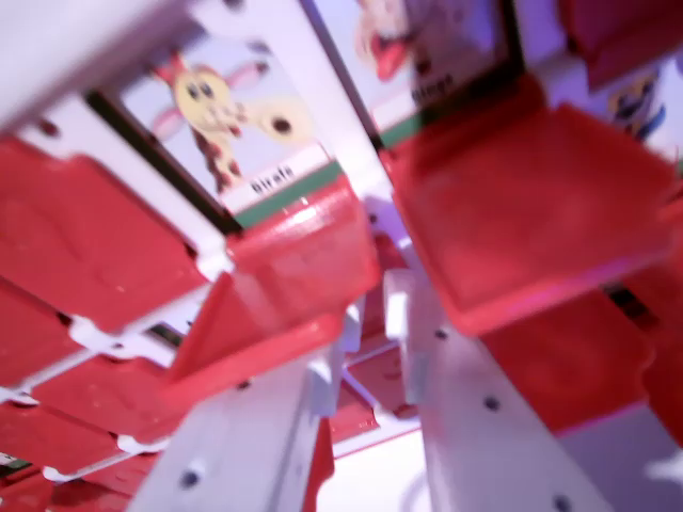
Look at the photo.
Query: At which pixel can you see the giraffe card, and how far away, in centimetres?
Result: (229,128), 6.0 centimetres
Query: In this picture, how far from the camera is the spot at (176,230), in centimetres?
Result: Roughly 6.5 centimetres.
